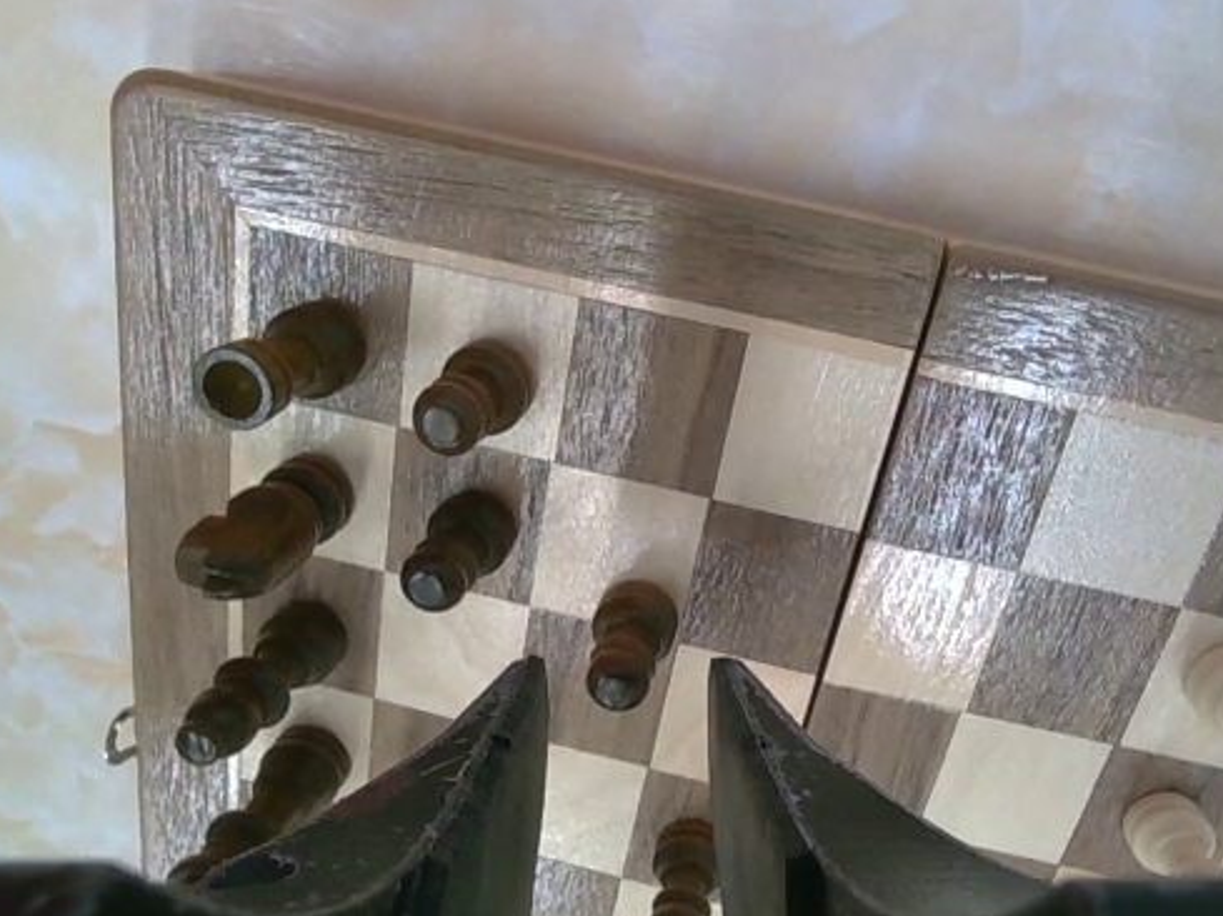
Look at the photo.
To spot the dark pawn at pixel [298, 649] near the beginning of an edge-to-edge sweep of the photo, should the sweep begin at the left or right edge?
left
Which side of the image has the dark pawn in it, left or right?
left
